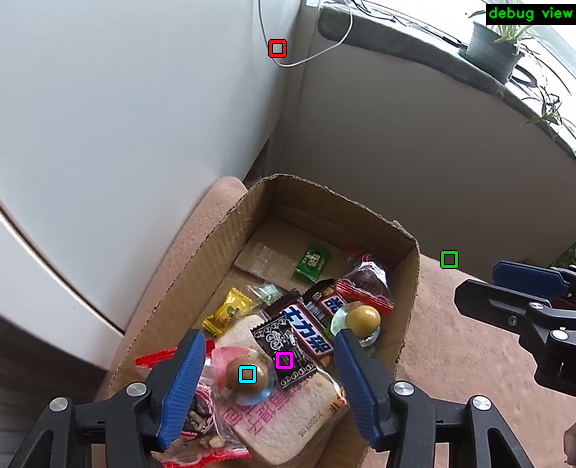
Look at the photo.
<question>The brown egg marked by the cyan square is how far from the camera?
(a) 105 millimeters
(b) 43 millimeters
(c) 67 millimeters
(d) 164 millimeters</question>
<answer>(d)</answer>
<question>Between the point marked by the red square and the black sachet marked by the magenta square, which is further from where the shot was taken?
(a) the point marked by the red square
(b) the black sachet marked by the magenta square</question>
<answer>(a)</answer>
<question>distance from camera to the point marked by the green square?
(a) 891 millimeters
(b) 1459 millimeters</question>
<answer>(a)</answer>
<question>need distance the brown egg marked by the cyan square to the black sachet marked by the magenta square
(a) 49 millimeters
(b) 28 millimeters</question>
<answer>(b)</answer>
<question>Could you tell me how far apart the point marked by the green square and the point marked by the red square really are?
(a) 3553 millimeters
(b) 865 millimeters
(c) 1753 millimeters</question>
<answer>(b)</answer>
